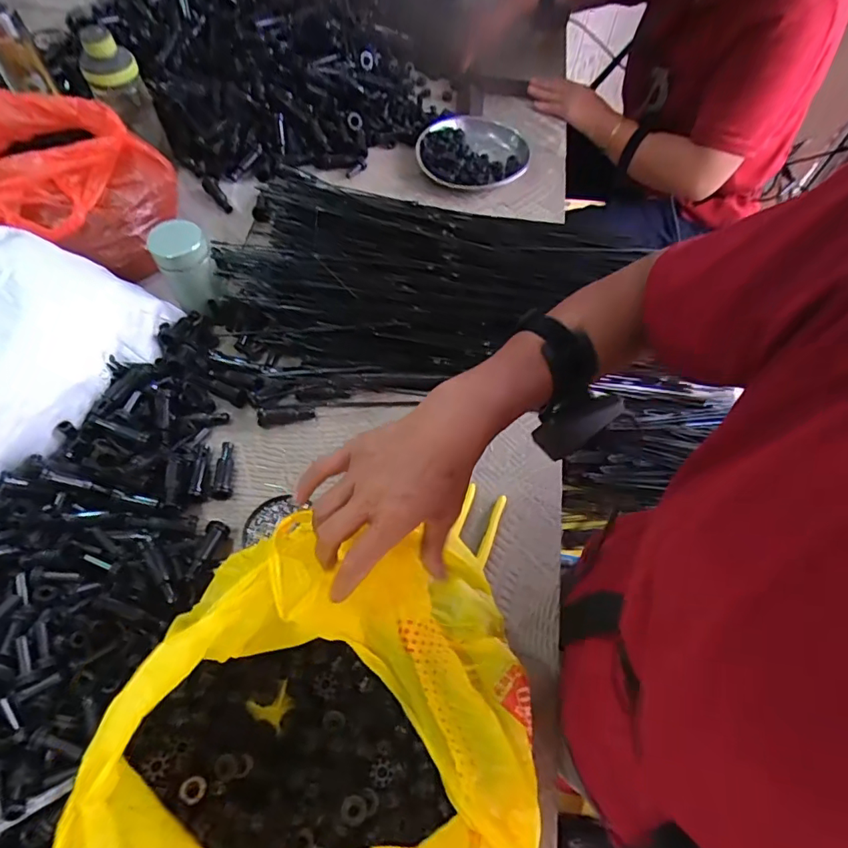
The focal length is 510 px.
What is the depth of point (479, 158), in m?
0.86
